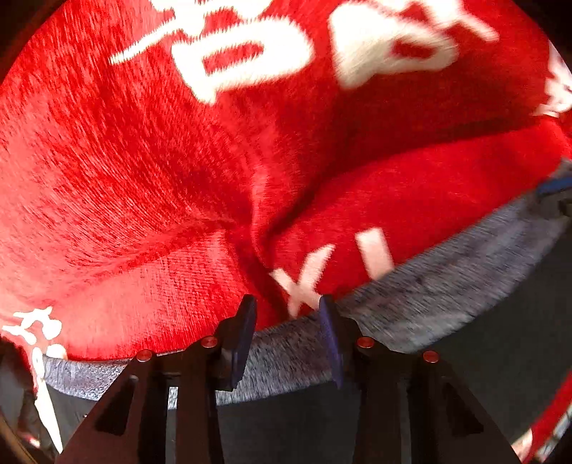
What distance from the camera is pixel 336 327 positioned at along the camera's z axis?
0.288 feet

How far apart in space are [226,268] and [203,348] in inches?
3.55

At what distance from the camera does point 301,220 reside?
0.515ft

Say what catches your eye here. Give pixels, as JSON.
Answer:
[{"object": "red fleece blanket", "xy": [142, 160]}, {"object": "heathered grey waistband", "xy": [446, 285]}]

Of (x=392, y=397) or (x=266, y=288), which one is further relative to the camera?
(x=266, y=288)

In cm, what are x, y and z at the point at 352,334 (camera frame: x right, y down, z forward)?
(2.7, 4.0, 8.3)

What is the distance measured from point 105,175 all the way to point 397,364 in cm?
17.7

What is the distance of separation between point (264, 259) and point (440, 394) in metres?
0.137

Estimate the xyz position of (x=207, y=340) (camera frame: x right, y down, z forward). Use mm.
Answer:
(-33, 41, 79)

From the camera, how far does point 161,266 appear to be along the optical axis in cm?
17.0

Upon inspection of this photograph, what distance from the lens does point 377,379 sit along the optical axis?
0.183 ft

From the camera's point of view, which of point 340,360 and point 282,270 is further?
point 282,270

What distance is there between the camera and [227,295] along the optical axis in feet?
0.501

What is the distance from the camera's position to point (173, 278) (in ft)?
0.540

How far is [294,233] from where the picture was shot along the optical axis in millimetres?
156

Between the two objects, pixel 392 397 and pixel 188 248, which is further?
pixel 188 248

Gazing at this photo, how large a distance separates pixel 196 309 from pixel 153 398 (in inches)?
4.23

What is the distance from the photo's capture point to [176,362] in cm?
6.6
